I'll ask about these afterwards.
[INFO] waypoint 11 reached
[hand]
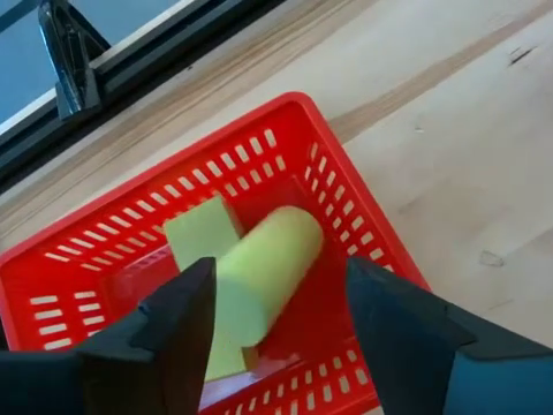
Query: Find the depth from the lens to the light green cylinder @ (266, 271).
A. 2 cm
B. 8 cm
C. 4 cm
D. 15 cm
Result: D
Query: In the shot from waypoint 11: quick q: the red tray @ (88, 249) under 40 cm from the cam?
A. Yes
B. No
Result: A
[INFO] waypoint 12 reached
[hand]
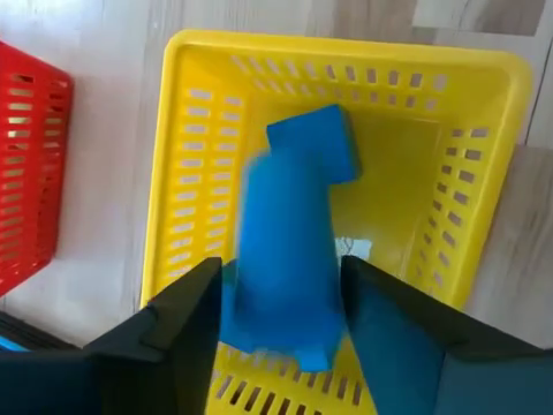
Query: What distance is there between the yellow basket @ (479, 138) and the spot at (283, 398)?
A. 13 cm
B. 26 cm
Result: A
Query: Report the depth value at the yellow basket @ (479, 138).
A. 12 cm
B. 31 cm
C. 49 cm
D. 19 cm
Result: A
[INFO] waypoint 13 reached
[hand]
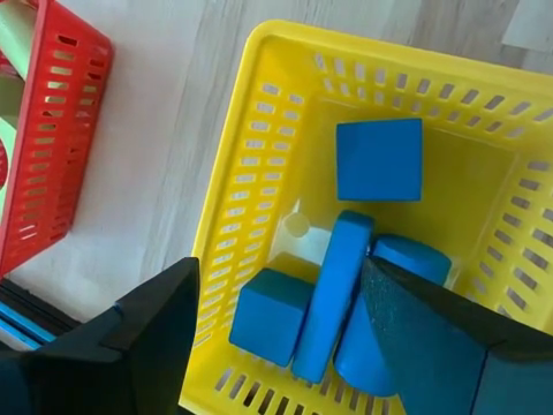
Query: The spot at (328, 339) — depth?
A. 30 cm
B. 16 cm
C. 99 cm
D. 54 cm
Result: B
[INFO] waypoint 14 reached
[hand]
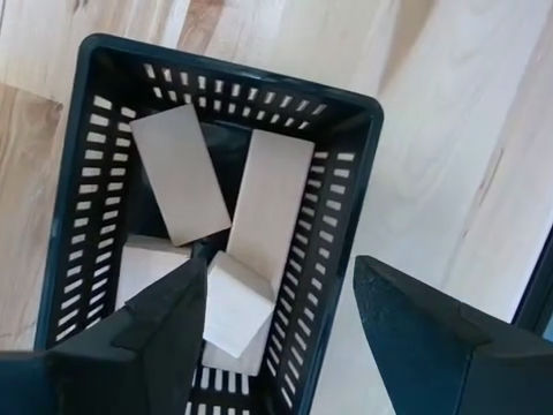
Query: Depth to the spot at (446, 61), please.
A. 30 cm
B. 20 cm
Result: B
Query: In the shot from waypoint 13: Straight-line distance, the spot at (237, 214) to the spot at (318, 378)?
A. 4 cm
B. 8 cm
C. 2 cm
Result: B
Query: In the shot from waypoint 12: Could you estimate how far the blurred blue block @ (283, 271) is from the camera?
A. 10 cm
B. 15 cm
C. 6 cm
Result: A
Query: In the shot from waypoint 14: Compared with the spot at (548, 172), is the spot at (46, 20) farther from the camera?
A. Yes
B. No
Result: B
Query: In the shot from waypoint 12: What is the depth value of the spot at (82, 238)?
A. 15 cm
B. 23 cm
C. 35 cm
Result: B
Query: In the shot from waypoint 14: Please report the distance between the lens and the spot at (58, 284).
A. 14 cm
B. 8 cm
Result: A
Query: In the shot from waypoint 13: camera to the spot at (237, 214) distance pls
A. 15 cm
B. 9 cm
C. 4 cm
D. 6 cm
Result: A
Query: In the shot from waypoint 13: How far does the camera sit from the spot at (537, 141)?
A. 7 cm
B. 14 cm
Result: B
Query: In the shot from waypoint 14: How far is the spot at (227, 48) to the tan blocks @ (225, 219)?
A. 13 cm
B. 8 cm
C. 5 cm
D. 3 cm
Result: B
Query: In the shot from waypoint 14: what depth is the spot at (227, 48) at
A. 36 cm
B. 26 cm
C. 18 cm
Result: C
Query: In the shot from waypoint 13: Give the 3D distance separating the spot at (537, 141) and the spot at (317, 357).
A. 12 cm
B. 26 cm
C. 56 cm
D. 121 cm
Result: A
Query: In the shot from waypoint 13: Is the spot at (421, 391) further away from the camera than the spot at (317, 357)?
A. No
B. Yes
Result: A
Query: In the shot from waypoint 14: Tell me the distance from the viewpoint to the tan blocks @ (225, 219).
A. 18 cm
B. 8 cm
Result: A
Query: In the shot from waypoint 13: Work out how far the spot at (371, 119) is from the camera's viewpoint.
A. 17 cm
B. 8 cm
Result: A
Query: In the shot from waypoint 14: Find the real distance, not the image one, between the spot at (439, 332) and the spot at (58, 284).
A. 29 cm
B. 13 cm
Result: B
